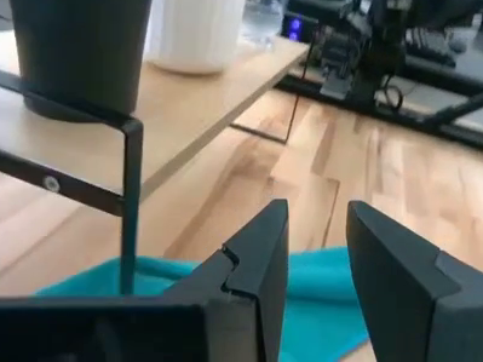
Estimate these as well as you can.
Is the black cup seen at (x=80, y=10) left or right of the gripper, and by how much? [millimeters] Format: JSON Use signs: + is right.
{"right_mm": -107}
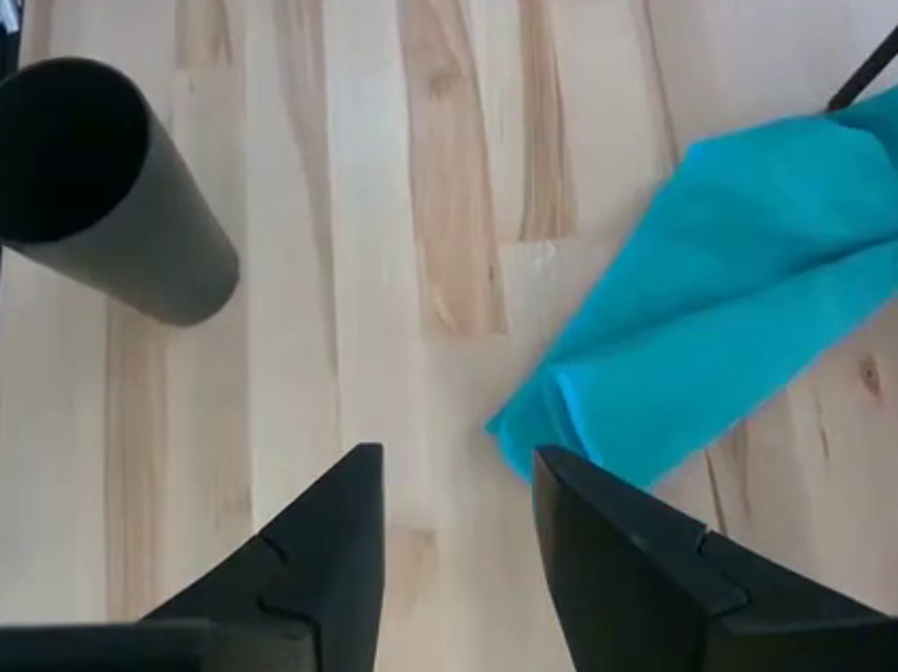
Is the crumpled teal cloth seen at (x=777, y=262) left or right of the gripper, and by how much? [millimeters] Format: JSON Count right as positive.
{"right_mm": 169}
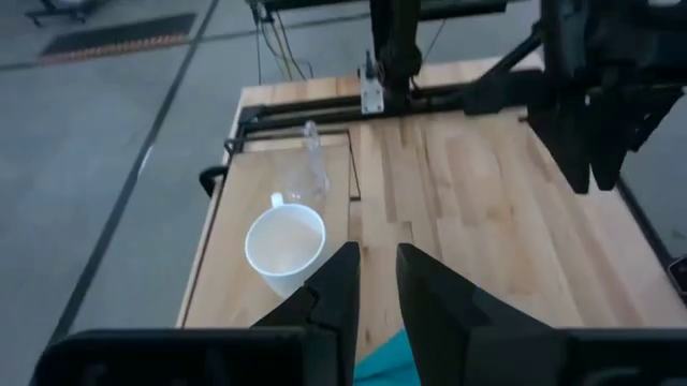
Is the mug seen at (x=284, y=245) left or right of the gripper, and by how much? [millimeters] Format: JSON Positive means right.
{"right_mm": -85}
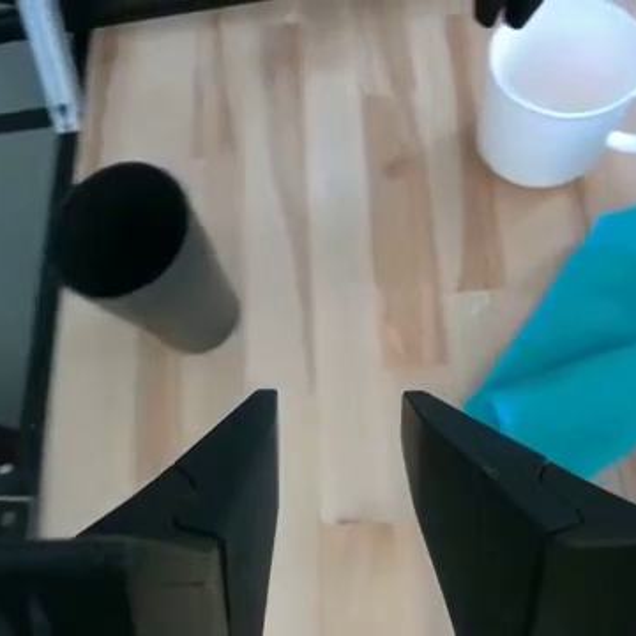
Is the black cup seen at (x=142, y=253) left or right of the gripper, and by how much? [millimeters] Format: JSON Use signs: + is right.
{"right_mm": -106}
